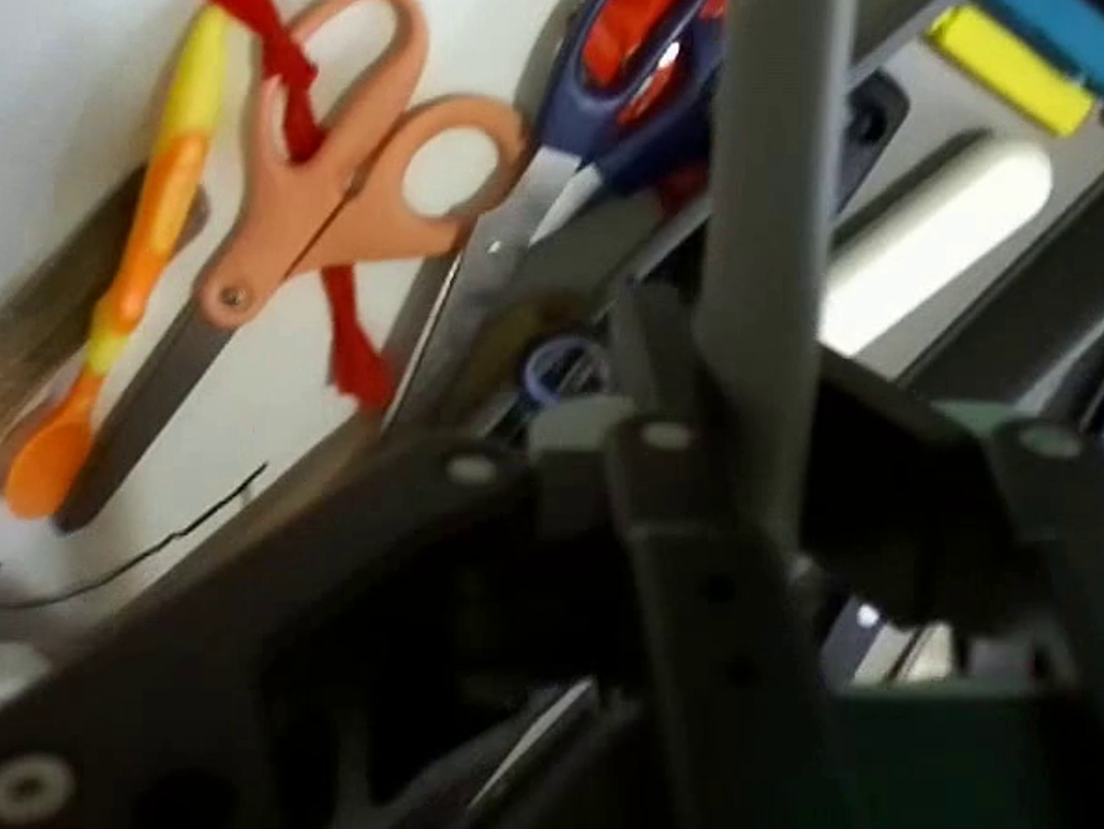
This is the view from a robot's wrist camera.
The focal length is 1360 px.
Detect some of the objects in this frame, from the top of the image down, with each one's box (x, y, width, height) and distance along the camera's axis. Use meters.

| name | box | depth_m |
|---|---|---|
| yellow plastic clip | [927, 4, 170, 134] | 0.391 |
| orange yellow plastic spoon | [4, 6, 223, 513] | 0.415 |
| white plastic device | [818, 134, 234, 223] | 0.395 |

